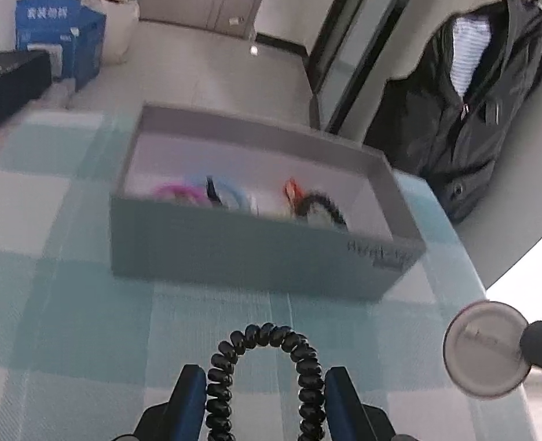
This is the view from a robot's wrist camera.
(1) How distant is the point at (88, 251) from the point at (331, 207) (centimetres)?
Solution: That's roughly 17.4 cm.
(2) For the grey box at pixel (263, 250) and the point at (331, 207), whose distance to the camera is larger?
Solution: The point at (331, 207) is the farther one.
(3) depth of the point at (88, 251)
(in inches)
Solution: I'd estimate 7.6 in.
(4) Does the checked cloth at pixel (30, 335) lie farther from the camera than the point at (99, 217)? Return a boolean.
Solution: False
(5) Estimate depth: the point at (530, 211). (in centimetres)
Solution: The point at (530, 211) sits about 41.8 cm away.
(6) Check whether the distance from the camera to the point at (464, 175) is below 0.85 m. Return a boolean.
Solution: True
